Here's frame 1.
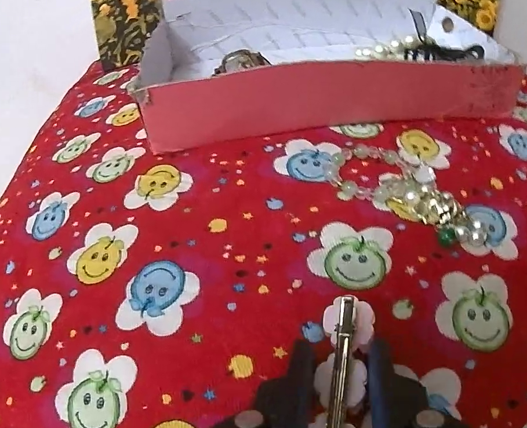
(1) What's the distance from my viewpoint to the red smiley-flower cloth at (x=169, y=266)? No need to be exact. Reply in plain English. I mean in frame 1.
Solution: I'd say 155 millimeters.
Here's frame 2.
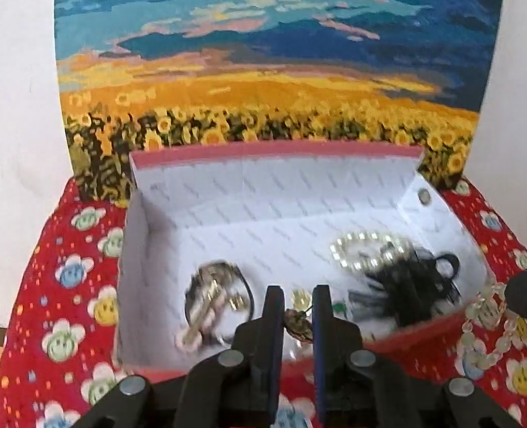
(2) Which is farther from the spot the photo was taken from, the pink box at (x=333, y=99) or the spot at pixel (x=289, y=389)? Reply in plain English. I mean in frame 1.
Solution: The pink box at (x=333, y=99) is more distant.
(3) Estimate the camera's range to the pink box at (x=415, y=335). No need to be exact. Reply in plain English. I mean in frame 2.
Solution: Close to 181 millimeters.
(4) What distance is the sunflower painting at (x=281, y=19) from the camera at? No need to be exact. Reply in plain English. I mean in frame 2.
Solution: It's 246 millimeters away.
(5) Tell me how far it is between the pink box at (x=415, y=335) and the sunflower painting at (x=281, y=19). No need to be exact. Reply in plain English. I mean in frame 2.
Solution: About 275 millimeters apart.
